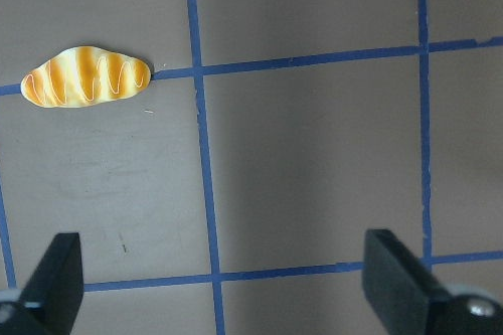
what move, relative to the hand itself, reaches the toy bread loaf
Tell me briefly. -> That's 12.3 centimetres left, 1.9 centimetres up and 33.0 centimetres forward.
